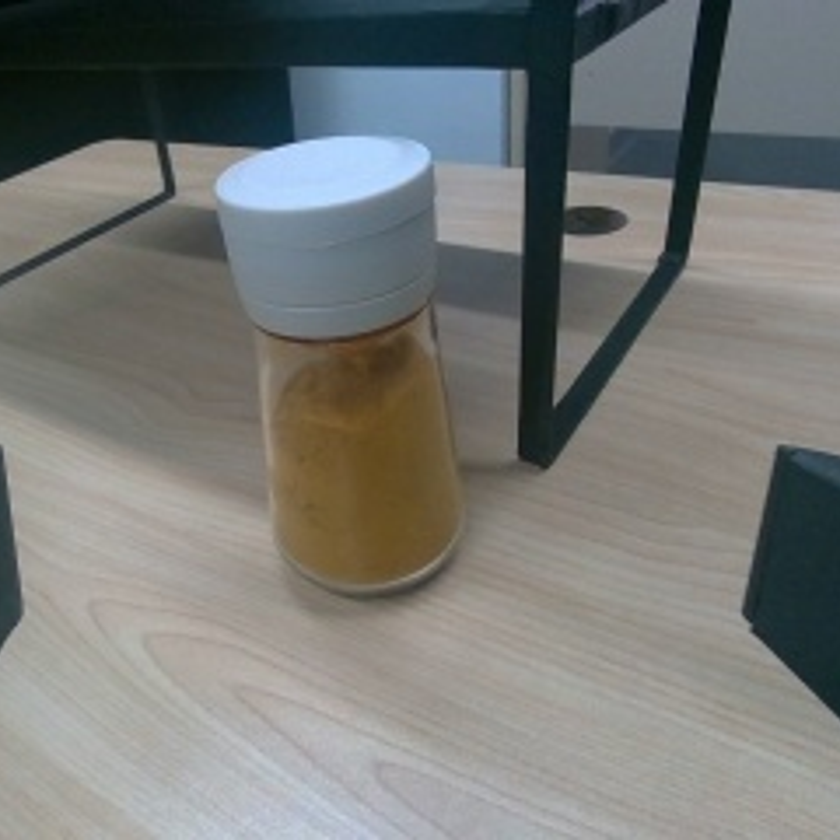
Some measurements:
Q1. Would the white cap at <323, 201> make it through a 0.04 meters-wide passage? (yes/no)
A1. no

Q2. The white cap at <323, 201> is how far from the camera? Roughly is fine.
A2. approx. 20 centimeters

